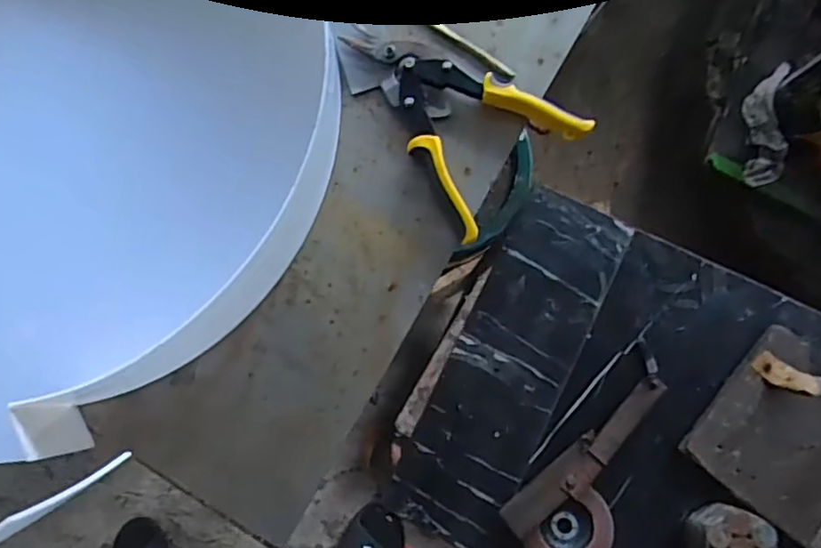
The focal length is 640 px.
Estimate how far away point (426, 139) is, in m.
0.557
